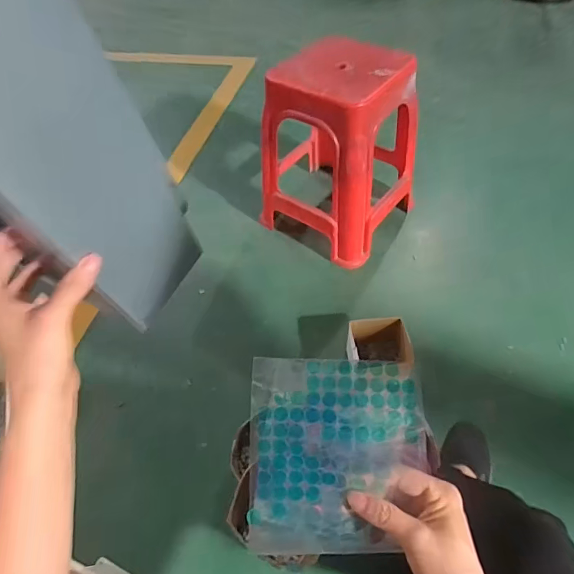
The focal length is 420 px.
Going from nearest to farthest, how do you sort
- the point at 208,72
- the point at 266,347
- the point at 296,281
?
the point at 266,347 → the point at 296,281 → the point at 208,72

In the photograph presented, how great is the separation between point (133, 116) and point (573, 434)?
1.151 m

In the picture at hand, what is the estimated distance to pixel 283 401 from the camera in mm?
344

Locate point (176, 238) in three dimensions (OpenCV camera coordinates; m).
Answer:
(-0.111, -0.049, 0.425)

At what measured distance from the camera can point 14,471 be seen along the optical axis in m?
0.287

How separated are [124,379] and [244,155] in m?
0.925

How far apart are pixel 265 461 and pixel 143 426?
1.980 feet

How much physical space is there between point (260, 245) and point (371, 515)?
1067mm

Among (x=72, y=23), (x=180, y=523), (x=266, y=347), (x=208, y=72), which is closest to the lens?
(x=72, y=23)

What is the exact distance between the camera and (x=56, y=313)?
1.014 ft

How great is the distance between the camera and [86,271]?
33.0 cm

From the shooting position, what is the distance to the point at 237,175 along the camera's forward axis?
152.8 cm

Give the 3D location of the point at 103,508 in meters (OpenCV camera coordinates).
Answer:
(-0.337, 0.407, 0.777)

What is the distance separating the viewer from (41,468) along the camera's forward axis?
0.296 metres

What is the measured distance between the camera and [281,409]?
1.123 feet

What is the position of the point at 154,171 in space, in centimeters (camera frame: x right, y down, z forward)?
(-12.1, -10.5, 38.6)

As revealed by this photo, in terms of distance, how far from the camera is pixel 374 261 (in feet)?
4.212

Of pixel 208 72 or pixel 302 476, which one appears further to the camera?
pixel 208 72

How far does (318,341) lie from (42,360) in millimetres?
806

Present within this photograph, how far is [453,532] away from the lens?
12.25 inches

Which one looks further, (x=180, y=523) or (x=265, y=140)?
(x=265, y=140)

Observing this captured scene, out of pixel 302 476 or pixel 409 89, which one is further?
pixel 409 89

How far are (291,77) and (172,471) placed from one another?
36.28 inches
